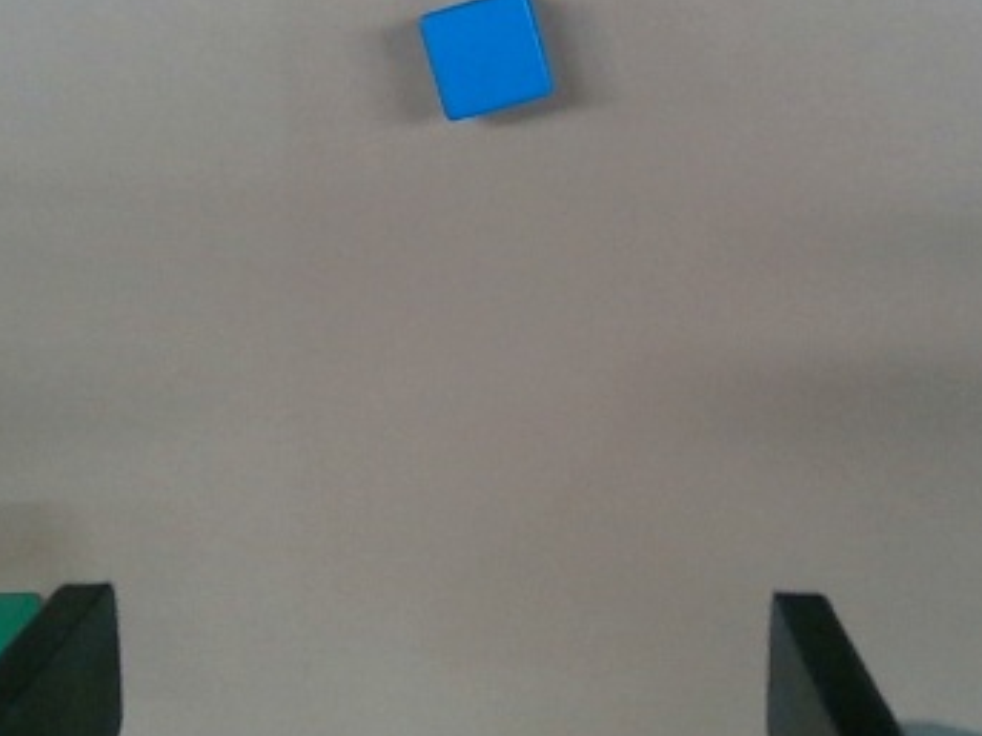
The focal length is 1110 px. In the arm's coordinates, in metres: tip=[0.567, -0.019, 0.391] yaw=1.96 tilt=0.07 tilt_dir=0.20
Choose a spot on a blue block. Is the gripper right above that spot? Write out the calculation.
Blue block: at (485, 55)
Going straight down, the gripper lands at: (508, 192)
Offset right in the picture ≈ -0.008 m
Offset up in the picture ≈ 0.069 m
Picture right, in the arm's axes = (cos(yaw), sin(yaw)) = (cos(1.96), sin(1.96)) = (-0.379, 0.925)
Picture up, in the arm's axes = (-sin(yaw), cos(yaw)) = (-0.925, -0.379)
Move = offset right * picture right + offset up * picture up = -0.008 * (-0.379, 0.925) + 0.069 * (-0.925, -0.379) = (-0.061, -0.034) m
Target = tip + move = (0.567, -0.019) + (-0.061, -0.034) = (0.506, -0.053) m
Distance to move = sqrt((-0.061)^2 + (-0.034)^2) = 0.070 m
Lined up (within 0.02 m)? 0.070 >= 0.02, so no
